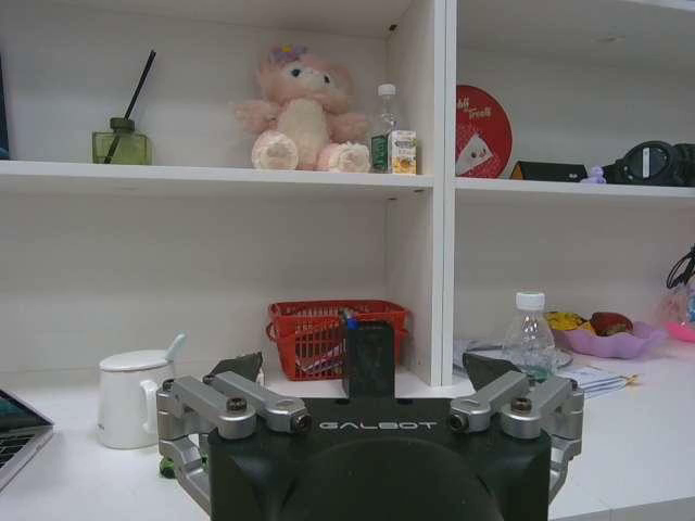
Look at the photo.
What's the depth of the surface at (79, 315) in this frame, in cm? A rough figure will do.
Around 79 cm.

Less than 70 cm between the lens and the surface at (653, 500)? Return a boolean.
True

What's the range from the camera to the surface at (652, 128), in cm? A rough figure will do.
Around 105 cm.

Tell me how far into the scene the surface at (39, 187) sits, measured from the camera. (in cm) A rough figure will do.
Around 67 cm.

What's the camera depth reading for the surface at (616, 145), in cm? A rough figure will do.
Around 103 cm.

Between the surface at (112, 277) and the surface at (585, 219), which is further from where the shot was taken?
The surface at (585, 219).

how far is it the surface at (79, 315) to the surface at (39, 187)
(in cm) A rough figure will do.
Around 25 cm.

